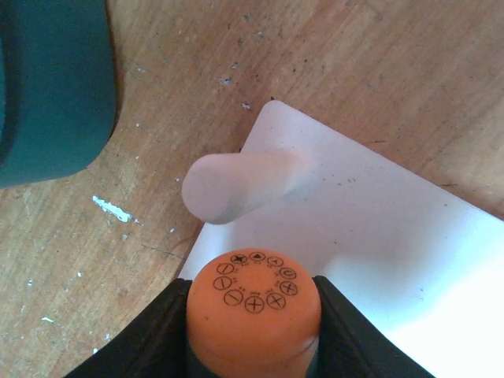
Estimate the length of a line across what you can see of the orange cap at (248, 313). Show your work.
Actual size ~ 3.3 cm
Edge pixels: (187, 313), (320, 313)
Size in pixels = 320 - 187 = 133 px
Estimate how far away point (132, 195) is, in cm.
15.6
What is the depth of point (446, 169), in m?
0.105
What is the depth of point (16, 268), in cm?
19.9
